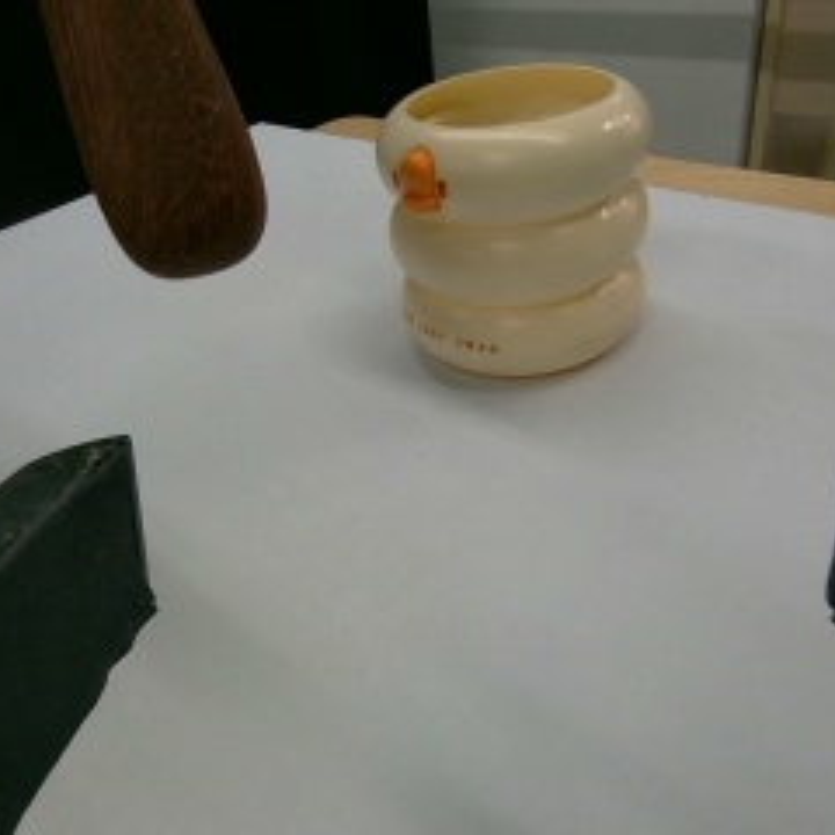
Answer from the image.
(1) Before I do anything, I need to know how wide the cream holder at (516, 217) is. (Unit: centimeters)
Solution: 9.5 cm
